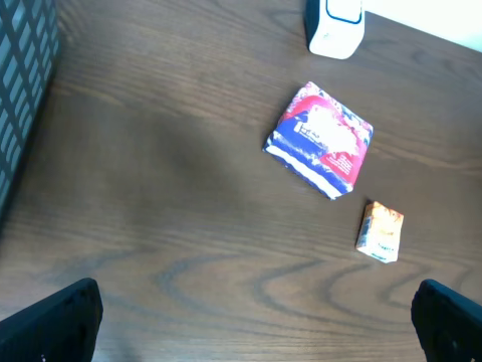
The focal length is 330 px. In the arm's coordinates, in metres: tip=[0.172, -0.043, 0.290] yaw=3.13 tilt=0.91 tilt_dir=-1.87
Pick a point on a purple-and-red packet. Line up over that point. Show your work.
Purple-and-red packet: pixel (319, 137)
Where the gripper would land: (158, 313)
Error right in the image ~ 0.189 m
Error up in the image ~ 0.235 m
Image right, in the arm's axes = (cos(yaw), sin(yaw)) = (cos(3.13), sin(3.13)) = (-1.000, 0.012)
Image up, in the arm's axes = (-sin(yaw), cos(yaw)) = (-0.012, -1.000)
Move = error right * image right + error up * image up = 0.189 * (-1.000, 0.012) + 0.235 * (-0.012, -1.000) = (-0.192, -0.233) m
Target = tip + move = (0.172, -0.043) + (-0.192, -0.233) = (-0.020, -0.276) m
Distance to move = sqrt((-0.192)**2 + (-0.233)**2) = 0.302 m
Already lined up (within 0.02 m)? 0.302 >= 0.02, so no
